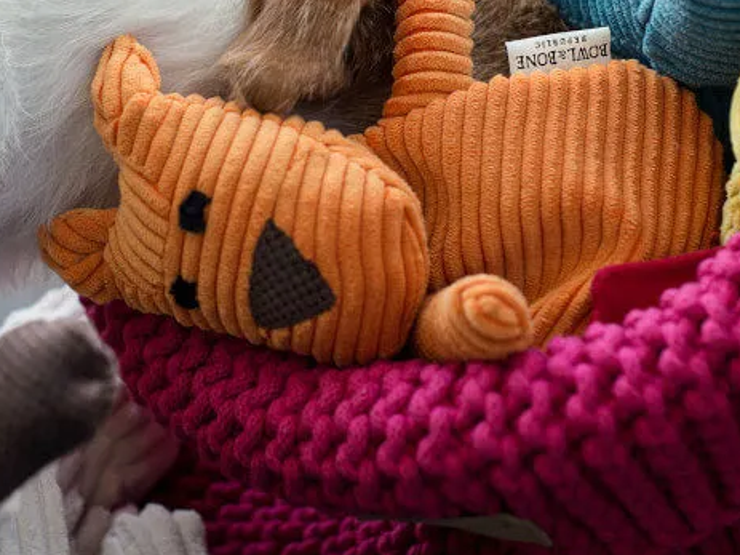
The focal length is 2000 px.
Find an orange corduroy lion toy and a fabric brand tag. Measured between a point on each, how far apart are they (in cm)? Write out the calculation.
Orange corduroy lion toy: pixel (400, 191), depth ~ 64.6 cm
Fabric brand tag: pixel (497, 528), depth ~ 63.8 cm
Gap across the image ~ 11.1 cm
Depth gap = 64.6 - 63.8 = 0.8 cm
Total distance = sqrt(gap across the image**2 + depth gap**2) = sqrt(11.1**2 + 0.8**2) = 11.1 cm
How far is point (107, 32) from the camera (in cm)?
70.1
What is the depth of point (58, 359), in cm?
59.0
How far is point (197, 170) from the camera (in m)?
0.65
